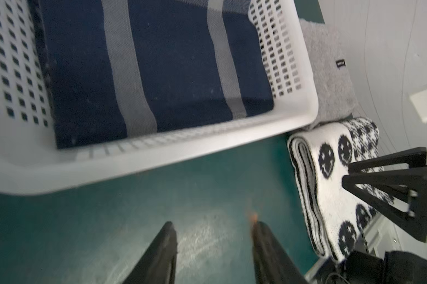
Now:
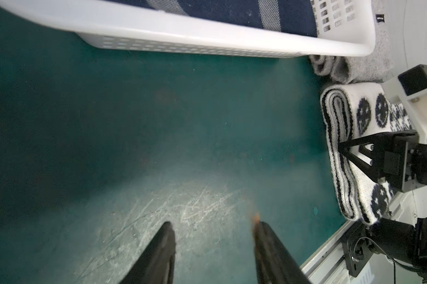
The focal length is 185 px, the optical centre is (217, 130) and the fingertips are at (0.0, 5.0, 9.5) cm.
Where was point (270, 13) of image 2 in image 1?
[231, 86]
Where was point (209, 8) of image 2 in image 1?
[174, 95]
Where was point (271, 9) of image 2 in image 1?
[232, 82]
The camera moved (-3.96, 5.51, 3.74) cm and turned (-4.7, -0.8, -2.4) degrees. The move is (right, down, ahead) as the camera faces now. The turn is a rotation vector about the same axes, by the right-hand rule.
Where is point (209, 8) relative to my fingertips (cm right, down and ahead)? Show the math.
In image 1: (174, 95)
Lens distortion: small
Without the rotation = (174, 95) rotated by (4.7, 0.8, 2.4) degrees = (178, 77)
Shift in y = 77 - 8 = 69 px
Pixels from centre = 77 - 130 = -53 px
Depth = (focal length · move down - pixels from centre · move ahead) / shift = (185 · 5.51 - (-53) · 3.74) / 69 = (1019.35 - (-198.22)) / 69 = 1217.57 / 69 = 17.6 cm
Right of the camera ≈ -0.7 cm
Down from the camera ≈ -10.9 cm
From the fingertips = (right, down, depth) - fingertips = (-0.7, -10.9, 17.6) - (0.0, 5.0, 9.5) = (-0.7, -15.9, 8.1) cm
Between the fingers? no
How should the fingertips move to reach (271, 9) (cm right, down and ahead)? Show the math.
In image 1: (232, 82)
Lens distortion: small
Without the rotation = (232, 82) rotated by (4.7, 0.8, 2.4) degrees = (237, 66)
Shift in y = 66 - 9 = 57 px
Pixels from centre = 66 - 130 = -64 px
Depth = (focal length · move down - pixels from centre · move ahead) / shift = (185 · 5.51 - (-64) · 3.74) / 57 = (1019.35 - (-239.36)) / 57 = 1258.71 / 57 = 22.1 cm
Right of the camera ≈ 6.6 cm
Down from the camera ≈ -13.6 cm
From the fingertips = (right, down, depth) - fingertips = (6.6, -13.6, 22.1) - (0.0, 5.0, 9.5) = (6.6, -18.6, 12.6) cm
Between the fingers? no
